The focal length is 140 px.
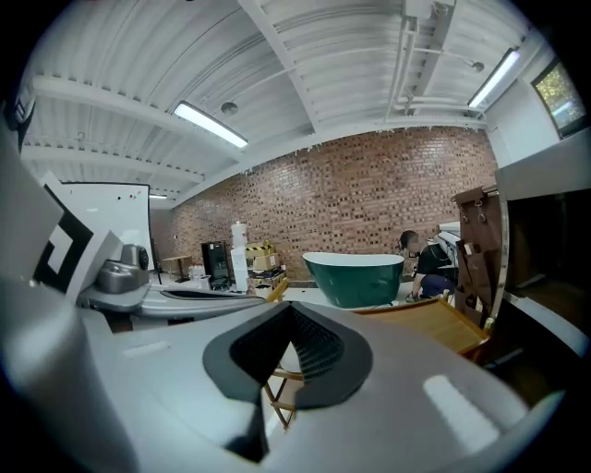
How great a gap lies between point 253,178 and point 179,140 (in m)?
1.56

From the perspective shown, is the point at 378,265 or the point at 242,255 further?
the point at 242,255

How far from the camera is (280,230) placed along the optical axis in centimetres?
252.4

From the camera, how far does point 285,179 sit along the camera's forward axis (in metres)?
2.43

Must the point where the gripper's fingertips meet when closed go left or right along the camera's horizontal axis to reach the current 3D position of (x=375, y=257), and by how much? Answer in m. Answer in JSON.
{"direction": "right", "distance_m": 1.160}

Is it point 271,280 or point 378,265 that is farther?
point 271,280

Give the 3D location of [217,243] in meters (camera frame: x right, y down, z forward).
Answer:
(-1.671, 0.245, 2.901)

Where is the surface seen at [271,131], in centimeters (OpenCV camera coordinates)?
(-37.8, -189.6, 227.3)

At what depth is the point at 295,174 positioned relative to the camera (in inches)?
92.75

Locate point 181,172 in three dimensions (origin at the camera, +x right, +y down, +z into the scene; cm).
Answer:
(-277.0, -150.9, 278.8)

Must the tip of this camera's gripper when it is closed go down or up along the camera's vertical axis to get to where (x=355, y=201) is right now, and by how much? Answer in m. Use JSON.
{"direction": "up", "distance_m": 0.528}

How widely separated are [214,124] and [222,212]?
6.566 feet

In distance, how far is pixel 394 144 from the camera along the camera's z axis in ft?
5.60

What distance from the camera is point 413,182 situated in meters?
1.66

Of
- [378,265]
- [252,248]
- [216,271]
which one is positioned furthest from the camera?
[216,271]

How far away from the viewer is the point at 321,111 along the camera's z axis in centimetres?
185.6

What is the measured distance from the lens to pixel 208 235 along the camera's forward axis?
3.30m

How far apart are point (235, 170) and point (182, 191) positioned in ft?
8.29

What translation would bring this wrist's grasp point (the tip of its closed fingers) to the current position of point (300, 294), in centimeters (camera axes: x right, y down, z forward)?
(14.5, 96.1, 206.6)

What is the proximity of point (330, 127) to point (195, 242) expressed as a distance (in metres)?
4.35

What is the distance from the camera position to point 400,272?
134.9cm

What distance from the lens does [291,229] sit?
8.014 feet

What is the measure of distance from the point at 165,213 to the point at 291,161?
5.44m

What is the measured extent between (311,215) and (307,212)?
90mm

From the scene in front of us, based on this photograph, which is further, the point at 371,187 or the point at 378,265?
the point at 371,187

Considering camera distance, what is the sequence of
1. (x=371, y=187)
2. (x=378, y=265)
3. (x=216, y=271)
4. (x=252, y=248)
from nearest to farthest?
1. (x=378, y=265)
2. (x=371, y=187)
3. (x=252, y=248)
4. (x=216, y=271)

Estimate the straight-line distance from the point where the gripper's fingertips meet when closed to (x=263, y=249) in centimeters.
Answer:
218.5
